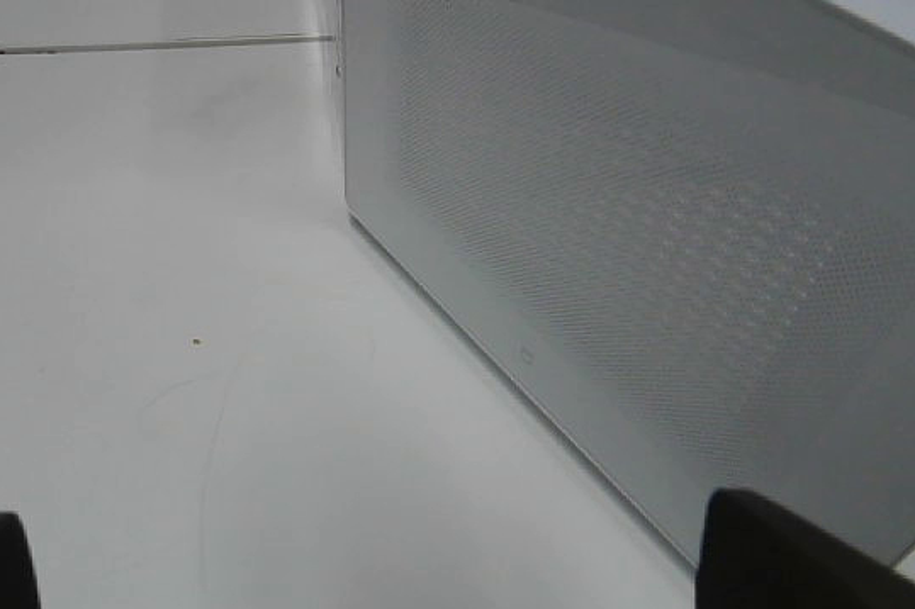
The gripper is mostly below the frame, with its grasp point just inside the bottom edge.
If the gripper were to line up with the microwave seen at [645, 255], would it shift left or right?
right
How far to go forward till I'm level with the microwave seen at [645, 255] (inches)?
8.2
